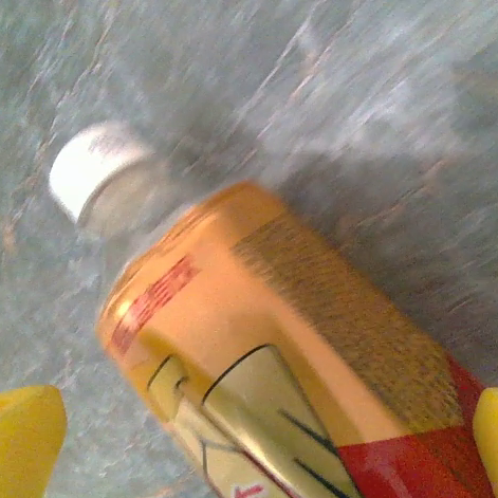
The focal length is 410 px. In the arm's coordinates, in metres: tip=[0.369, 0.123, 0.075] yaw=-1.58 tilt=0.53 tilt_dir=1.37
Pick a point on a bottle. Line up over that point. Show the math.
Bottle: pixel (275, 350)
Going straight down, the gripper lands at: (270, 405)
Offset right in the image ≈ 0.002 m
Offset up in the image ≈ 0.017 m
Image right, in the arm's axes = (cos(yaw), sin(yaw)) = (cos(-1.58), sin(-1.58)) = (-0.009, -1.000)
Image up, in the arm's axes = (-sin(yaw), cos(yaw)) = (1.000, -0.009)
Move = offset right · image right + offset up · image up = 0.002 · (-0.009, -1.000) + 0.017 · (1.000, -0.009) = (0.017, -0.002) m
New position = tip + move = (0.369, 0.123) + (0.017, -0.002) = (0.386, 0.121) m
Length of the move = √(0.017² + (-0.002)²) = 0.017 m
Lined up to begin with (within 0.02 m)? 0.017 < 0.02, so yes
